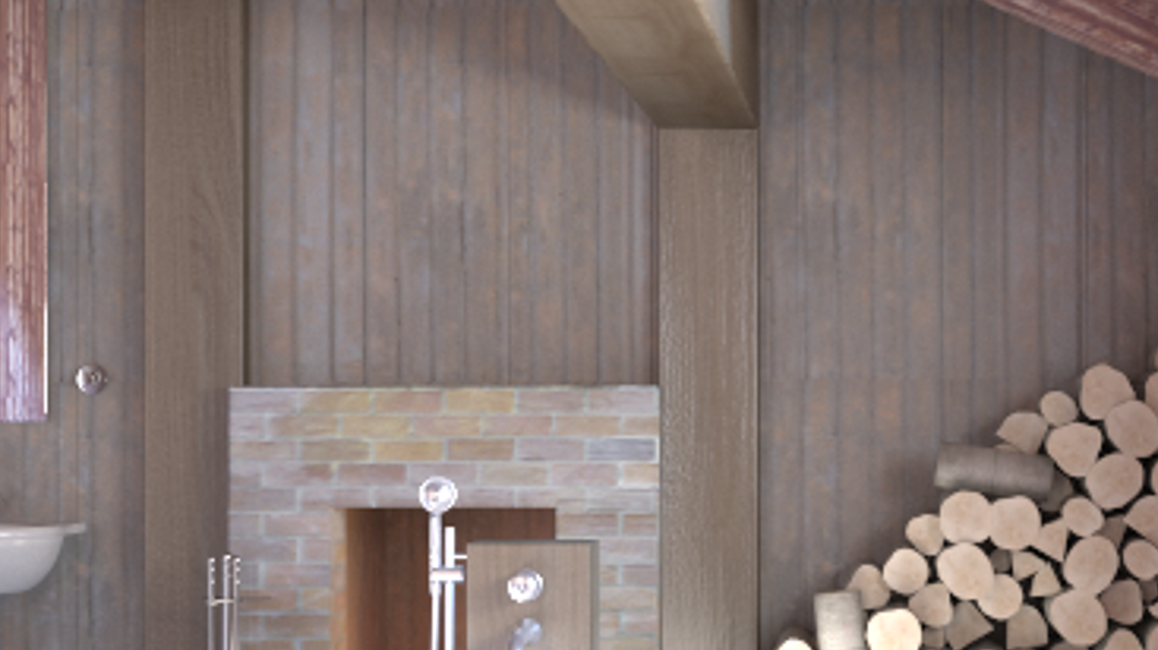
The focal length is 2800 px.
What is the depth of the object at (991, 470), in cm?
707.6
